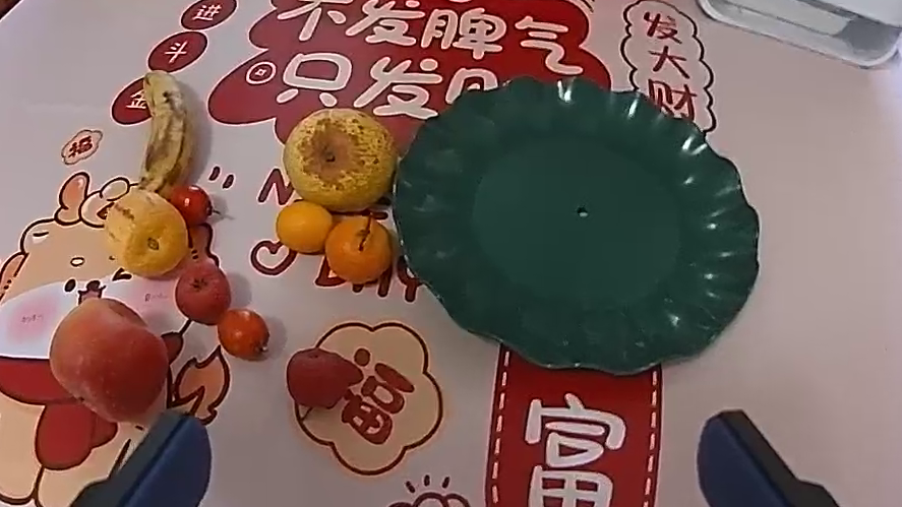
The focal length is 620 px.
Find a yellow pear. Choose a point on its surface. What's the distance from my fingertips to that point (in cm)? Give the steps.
Where the fingertips would meet: pixel (459, 410), depth ≈ 12.9 cm
Yellow pear: pixel (341, 159), depth ≈ 37.1 cm
Forward = object depth - fingertip depth = 37.1 - 12.9 = 24.2 cm
Right of the fingertips ≈ -6.9 cm
Down from the fingertips ≈ -8.5 cm
Total distance = sqrt(forward^2 + right^2 + down^2) = sqrt(24.2^2 + (-6.9)^2 + (-8.5)^2) = 26.6 cm
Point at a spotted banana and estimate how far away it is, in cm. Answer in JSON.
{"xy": [168, 133], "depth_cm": 40.1}
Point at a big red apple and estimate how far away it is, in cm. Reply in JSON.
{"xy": [109, 362], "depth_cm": 27.5}
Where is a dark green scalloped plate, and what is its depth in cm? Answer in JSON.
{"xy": [580, 219], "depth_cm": 39.9}
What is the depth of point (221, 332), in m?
0.330
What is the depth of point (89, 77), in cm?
49.0
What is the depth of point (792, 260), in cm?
39.8
